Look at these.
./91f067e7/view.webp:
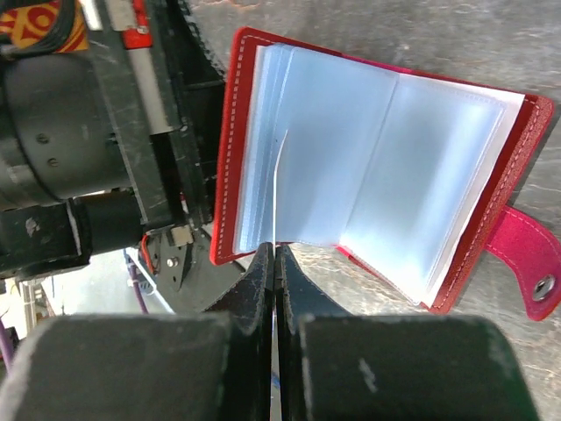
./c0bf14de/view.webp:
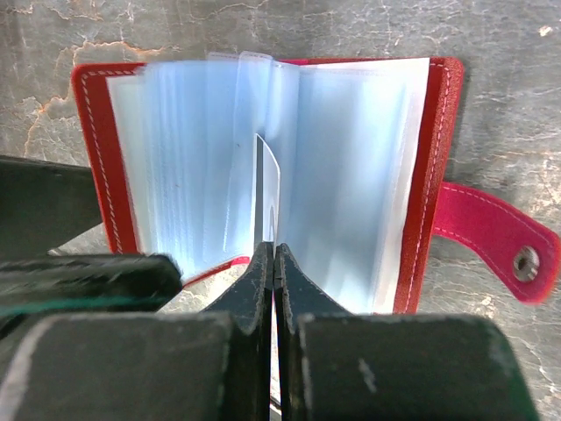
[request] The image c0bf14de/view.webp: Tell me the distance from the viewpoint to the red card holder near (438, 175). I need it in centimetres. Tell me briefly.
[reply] Its depth is about 12.4 centimeters.
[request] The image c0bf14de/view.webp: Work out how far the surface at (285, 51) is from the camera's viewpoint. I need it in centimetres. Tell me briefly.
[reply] Close to 15.0 centimeters.
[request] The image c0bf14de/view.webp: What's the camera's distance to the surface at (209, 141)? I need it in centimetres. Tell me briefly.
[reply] Around 15.2 centimeters.
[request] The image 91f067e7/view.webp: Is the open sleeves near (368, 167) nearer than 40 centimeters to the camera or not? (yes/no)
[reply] yes
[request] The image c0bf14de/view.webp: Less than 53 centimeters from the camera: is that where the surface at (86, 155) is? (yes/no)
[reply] yes
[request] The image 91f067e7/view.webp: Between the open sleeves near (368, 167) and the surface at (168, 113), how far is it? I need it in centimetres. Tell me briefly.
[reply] Just about 9.8 centimeters.
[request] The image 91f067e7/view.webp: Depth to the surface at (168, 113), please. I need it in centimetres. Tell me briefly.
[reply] I'd estimate 12.2 centimeters.
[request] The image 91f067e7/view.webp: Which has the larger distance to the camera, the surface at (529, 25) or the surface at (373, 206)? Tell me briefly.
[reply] That's the surface at (373, 206).
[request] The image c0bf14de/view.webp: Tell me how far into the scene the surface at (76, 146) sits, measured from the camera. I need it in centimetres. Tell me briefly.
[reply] About 24.8 centimeters from the camera.
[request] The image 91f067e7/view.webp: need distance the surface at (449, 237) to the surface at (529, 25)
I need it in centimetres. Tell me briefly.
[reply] 8.7 centimeters or so.
